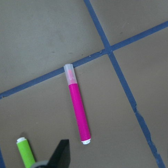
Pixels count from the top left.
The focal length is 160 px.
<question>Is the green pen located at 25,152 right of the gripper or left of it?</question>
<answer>left</answer>
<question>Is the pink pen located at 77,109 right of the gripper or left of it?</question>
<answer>left</answer>
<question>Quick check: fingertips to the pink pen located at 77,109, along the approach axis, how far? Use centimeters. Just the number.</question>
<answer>10.5</answer>
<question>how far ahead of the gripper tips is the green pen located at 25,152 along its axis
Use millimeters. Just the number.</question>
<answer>92</answer>
